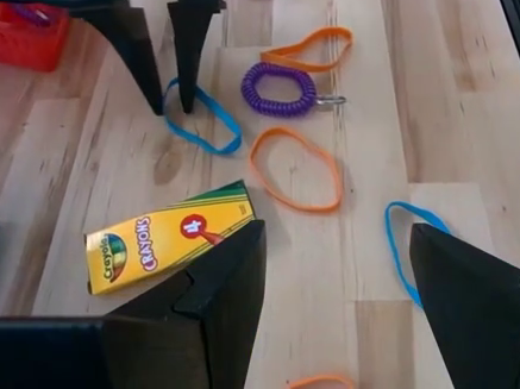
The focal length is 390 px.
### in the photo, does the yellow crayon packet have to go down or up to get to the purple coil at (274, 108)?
up

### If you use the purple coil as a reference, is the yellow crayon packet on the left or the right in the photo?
left

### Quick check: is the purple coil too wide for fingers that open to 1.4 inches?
yes

